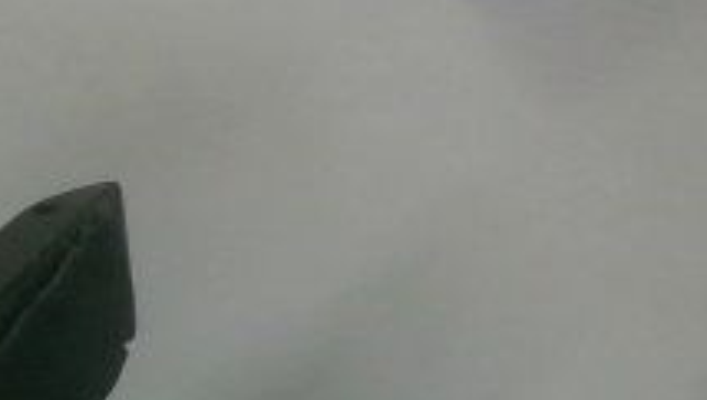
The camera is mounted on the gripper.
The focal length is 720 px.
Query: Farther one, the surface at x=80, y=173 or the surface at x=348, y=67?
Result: surface at x=348, y=67
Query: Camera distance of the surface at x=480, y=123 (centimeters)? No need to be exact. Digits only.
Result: 20
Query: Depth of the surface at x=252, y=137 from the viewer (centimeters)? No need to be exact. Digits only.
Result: 19
